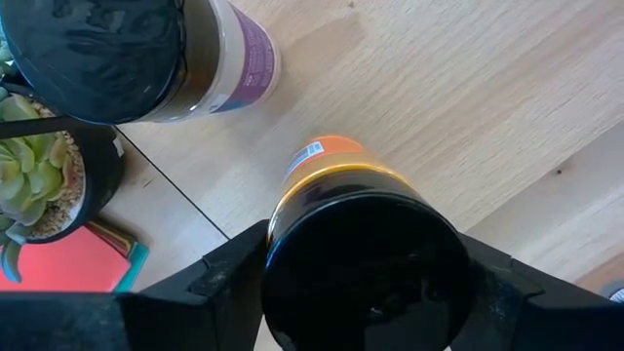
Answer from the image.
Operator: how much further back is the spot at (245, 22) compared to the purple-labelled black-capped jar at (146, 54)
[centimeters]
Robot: 4.4
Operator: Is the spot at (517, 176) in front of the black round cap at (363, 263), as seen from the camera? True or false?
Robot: False
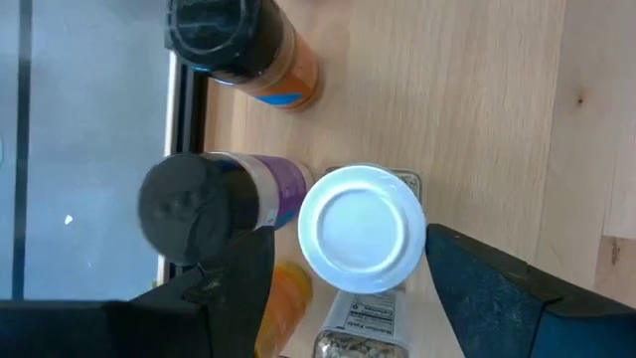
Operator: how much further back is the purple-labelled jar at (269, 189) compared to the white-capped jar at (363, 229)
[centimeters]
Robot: 4.1
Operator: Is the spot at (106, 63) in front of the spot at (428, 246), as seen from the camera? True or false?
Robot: False
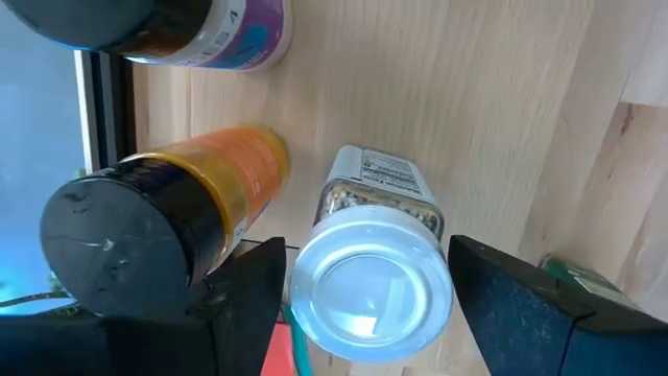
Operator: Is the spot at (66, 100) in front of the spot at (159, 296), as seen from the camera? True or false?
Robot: False
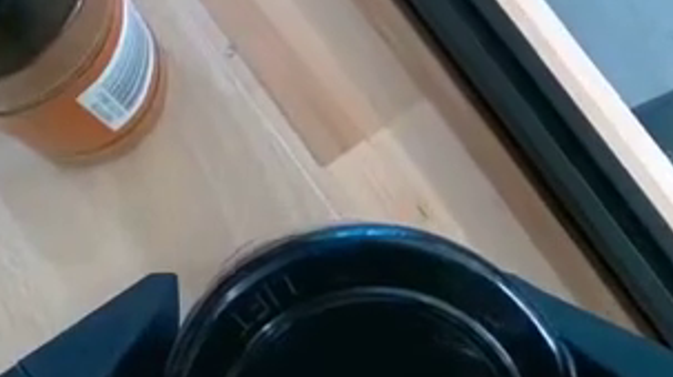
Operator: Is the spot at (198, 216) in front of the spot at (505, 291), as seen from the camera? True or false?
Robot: False
